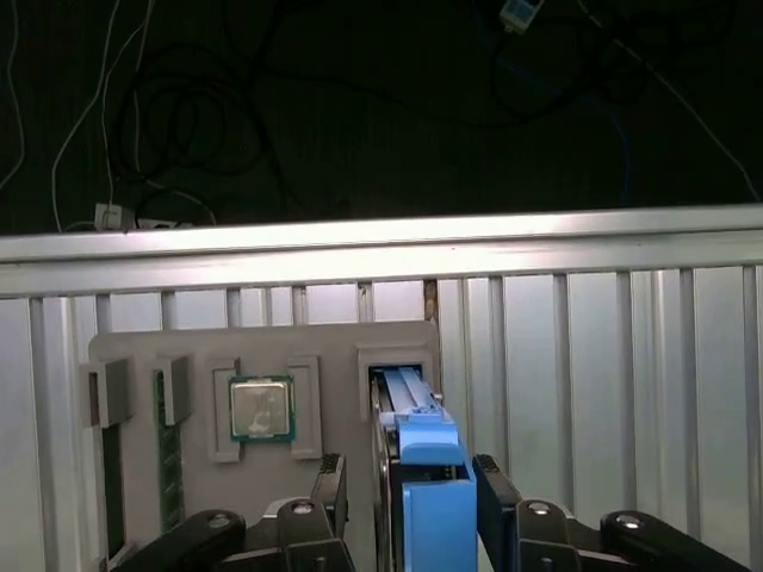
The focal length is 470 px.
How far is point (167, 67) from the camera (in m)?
1.09
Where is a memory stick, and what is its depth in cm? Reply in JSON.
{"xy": [168, 453], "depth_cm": 25.8}
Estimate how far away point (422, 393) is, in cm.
18.6
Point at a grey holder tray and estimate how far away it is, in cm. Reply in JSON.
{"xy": [143, 346], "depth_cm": 27.2}
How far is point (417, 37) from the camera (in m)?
1.08
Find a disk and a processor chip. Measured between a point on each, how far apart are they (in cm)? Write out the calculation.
Disk: pixel (425, 477), depth ≈ 13.1 cm
Processor chip: pixel (260, 408), depth ≈ 26.3 cm
Offset in the image plane ≈ 8.1 cm
Depth offset = 26.3 − 13.1 = 13.2 cm
Distance = √(offset in the image plane² + depth offset²) = √(8.1² + 13.2²) = 15.5 cm
